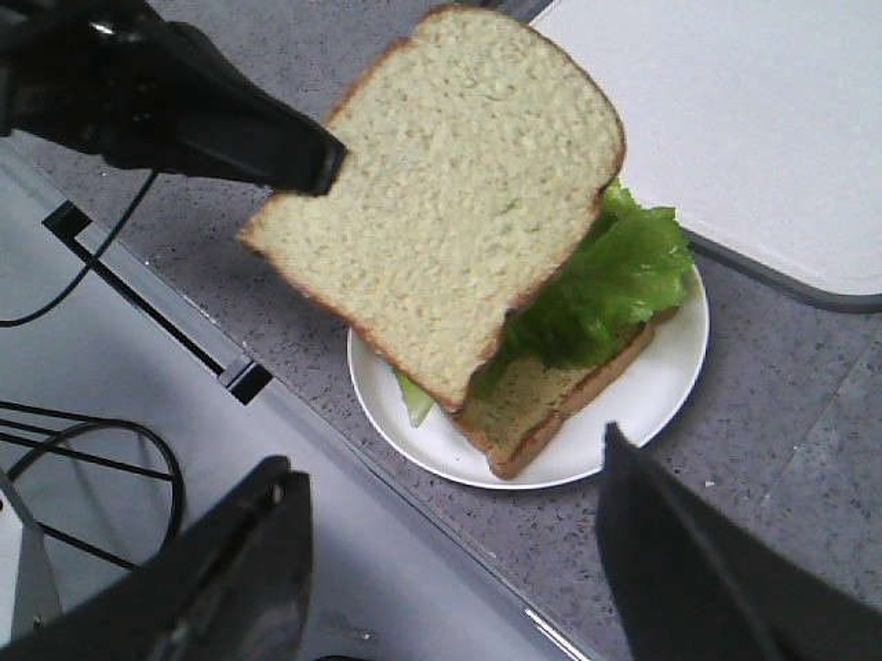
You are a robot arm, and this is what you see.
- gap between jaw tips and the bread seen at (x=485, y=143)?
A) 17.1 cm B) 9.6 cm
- A
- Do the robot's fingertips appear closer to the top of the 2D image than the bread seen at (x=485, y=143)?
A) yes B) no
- B
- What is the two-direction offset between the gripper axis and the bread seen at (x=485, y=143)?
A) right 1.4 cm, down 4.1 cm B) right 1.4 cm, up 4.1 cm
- B
